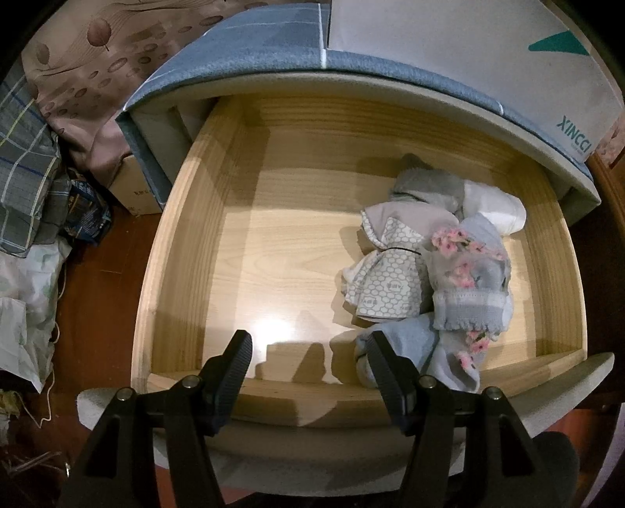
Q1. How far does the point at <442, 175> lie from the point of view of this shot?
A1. Roughly 19 cm

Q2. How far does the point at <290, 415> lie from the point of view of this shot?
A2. Roughly 10 cm

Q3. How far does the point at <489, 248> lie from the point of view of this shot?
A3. Roughly 12 cm

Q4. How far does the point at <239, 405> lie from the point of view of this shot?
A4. Roughly 10 cm

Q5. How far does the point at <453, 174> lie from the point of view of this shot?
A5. Roughly 20 cm

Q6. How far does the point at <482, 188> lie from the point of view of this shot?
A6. Roughly 20 cm

